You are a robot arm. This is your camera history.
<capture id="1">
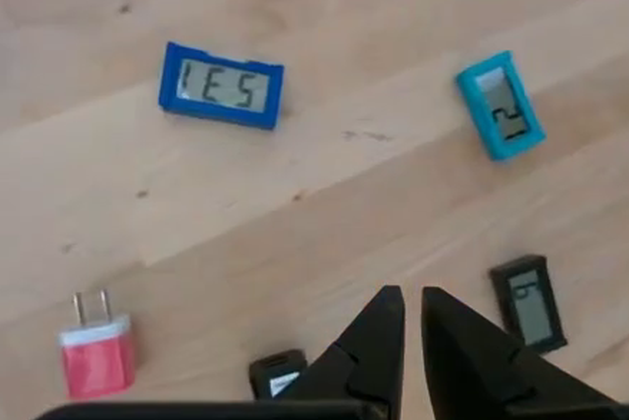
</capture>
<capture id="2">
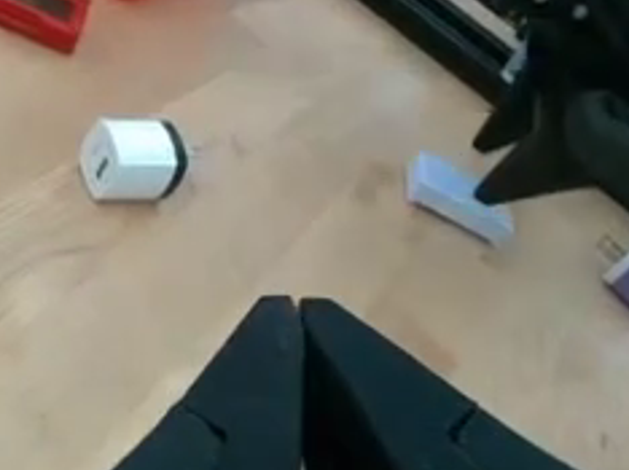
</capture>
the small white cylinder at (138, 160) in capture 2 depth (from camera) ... 0.352 metres
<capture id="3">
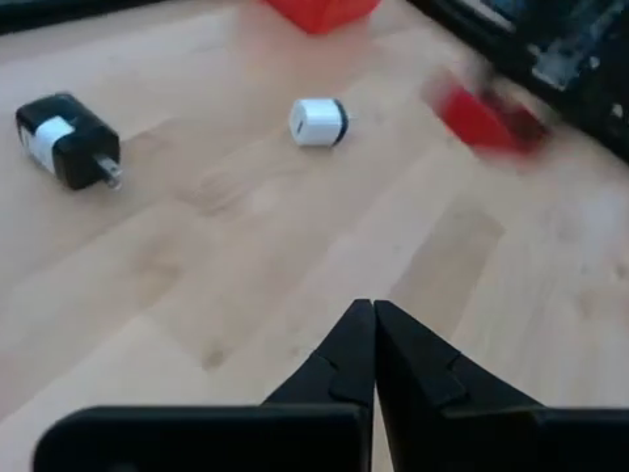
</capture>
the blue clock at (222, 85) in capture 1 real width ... 0.033 metres
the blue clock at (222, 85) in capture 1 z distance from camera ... 0.249 metres
